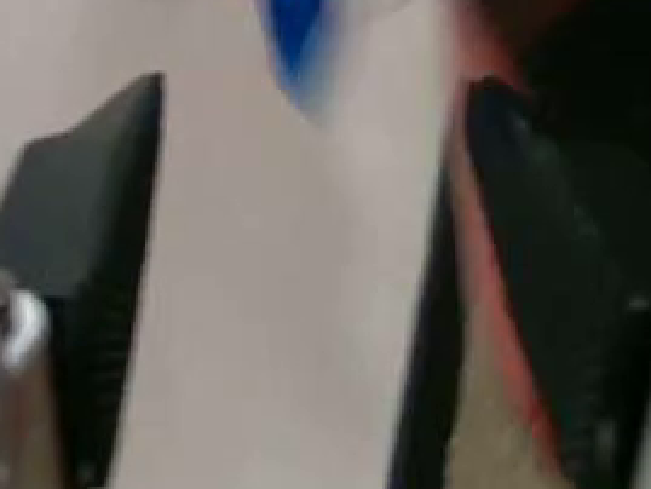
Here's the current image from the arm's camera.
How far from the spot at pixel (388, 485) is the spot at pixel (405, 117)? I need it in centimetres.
Approximately 17.9 cm

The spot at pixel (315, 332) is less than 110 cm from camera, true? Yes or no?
Yes

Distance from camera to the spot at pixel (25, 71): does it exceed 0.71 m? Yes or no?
No

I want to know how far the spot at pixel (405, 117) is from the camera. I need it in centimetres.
Approximately 53.0 cm

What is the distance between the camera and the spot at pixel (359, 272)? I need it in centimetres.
Approximately 50.1 cm

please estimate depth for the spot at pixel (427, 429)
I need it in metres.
Approximately 0.537 m

